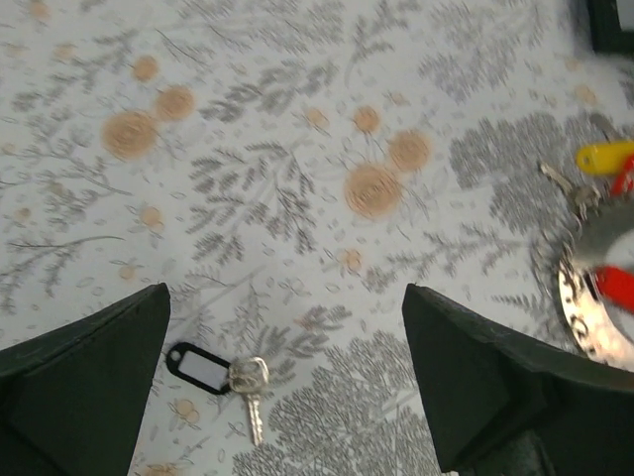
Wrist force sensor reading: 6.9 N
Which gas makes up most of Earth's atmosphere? Nitrogen makes up most of Earth's atmosphere.
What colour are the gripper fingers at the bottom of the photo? The gripper fingers are black.
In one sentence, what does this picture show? It shows a gripper above a botanical-patterned surface, with a tagged key lying between its fingers and other small items off to the right.
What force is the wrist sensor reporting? The wrist sensor is reporting 6.9 N.
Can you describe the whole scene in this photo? Two dark gripper fingers reach in from the bottom corners over a pale surface with a pattern of leafy sprigs and tan round shapes. A key with a tag lies between them near the bottom left. More keys and some colourful objects are gathered at the right edge.
How far must you still advance to be level with the black-tag key @ (x=213, y=368)? About 1.3in
